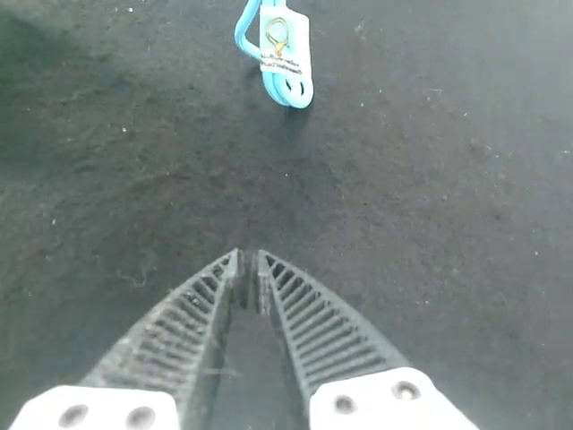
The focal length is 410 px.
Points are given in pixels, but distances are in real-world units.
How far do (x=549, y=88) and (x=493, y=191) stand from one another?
106 millimetres

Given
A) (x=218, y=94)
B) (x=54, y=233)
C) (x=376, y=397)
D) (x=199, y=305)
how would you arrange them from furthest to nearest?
1. (x=218, y=94)
2. (x=54, y=233)
3. (x=199, y=305)
4. (x=376, y=397)

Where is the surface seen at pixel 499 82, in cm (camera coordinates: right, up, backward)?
(14.4, 8.4, -27.0)

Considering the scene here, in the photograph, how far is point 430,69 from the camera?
0.265 metres

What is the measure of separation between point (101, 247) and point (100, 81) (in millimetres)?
95

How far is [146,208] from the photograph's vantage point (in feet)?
0.627

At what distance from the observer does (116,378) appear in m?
0.084

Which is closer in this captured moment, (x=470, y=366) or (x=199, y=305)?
(x=199, y=305)

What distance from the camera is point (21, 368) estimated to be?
6.09 inches

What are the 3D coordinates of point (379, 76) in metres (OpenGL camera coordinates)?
(0.061, 0.084, -0.255)

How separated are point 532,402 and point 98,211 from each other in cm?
21.4

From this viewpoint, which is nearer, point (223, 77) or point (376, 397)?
point (376, 397)

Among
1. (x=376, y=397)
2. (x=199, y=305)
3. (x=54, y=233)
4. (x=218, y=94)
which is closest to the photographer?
(x=376, y=397)

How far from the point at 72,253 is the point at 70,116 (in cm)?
7.3

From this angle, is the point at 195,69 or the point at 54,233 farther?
the point at 195,69

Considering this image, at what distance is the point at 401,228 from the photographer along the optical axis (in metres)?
0.209

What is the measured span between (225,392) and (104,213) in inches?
3.75

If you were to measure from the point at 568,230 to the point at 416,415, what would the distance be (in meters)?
0.204

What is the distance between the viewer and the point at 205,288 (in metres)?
0.112

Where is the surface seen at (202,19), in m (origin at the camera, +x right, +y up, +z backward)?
(-0.048, 0.117, -0.251)

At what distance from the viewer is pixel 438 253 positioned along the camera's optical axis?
207 millimetres

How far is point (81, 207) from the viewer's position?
186 mm

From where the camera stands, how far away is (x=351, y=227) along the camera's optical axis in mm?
205
